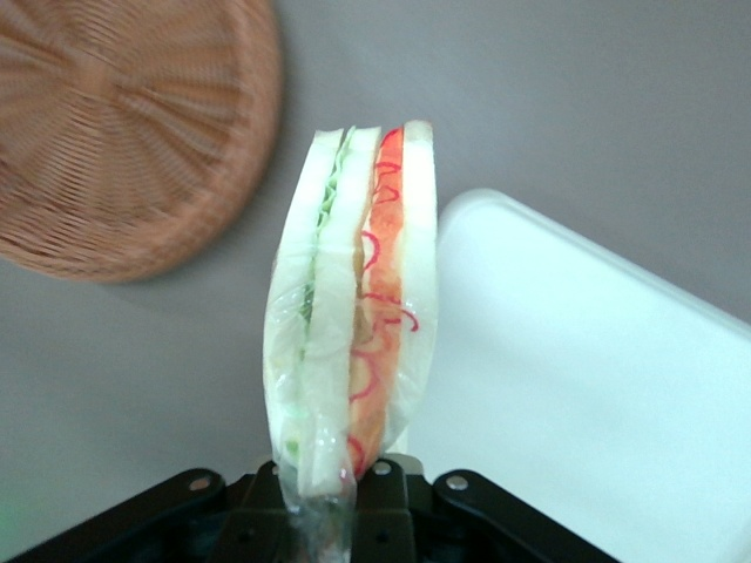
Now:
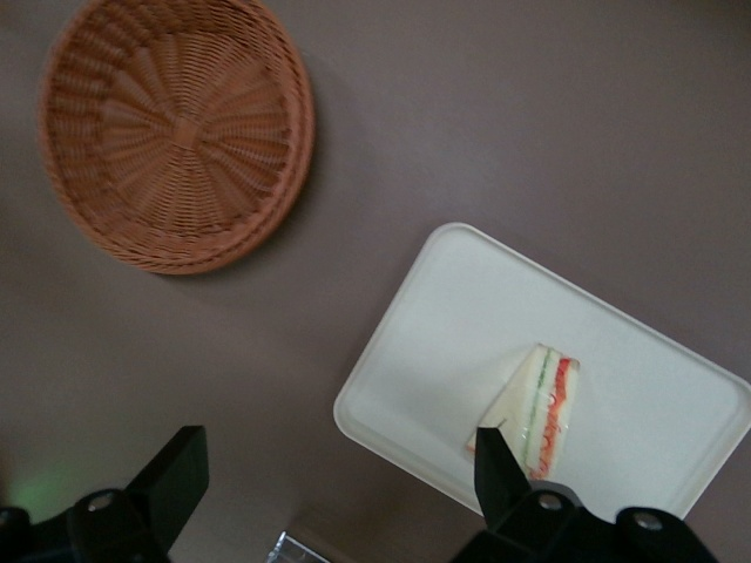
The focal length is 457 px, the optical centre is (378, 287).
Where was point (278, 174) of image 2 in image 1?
[231, 131]
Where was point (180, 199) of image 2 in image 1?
[100, 174]
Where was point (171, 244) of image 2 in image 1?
[97, 238]
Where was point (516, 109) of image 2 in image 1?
[567, 26]
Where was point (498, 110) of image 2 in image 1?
[540, 29]
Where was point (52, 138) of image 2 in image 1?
out of view
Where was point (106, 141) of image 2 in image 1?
out of view
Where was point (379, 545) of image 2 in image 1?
out of view
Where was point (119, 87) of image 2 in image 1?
out of view
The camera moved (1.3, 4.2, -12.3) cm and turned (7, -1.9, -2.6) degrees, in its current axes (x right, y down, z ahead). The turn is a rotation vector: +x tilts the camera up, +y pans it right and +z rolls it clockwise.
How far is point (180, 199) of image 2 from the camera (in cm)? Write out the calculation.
In image 1: (100, 174)
Lens distortion: small
Corrected for the turn = (100, 174) rotated by (-7, 1.9, 2.6) degrees = (130, 222)
Disparity in x = 130 - 180 = -50 px
Pixels from centre = 130 - 378 = -248 px
Depth = (focal length * move right - pixels from centre * move ahead) / disparity = (457 * 1.3 - (-248) * (-12.3)) / (-50) = (594.1 - 3050.4) / (-50) = -2456.3 / (-50) = 49.1 cm
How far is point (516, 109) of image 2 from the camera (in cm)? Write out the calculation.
In image 1: (567, 26)
Lens distortion: small
Corrected for the turn = (567, 26) rotated by (-7, 1.9, 2.6) degrees = (583, 101)
Disparity in x = 583 - 516 = 67 px
Pixels from centre = 583 - 378 = 205 px
Depth = (focal length * move right - pixels from centre * move ahead) / disparity = (457 * 1.3 - 205 * (-12.3)) / 67 = (594.1 - (-2521.5)) / 67 = 3115.6 / 67 = 46.5 cm
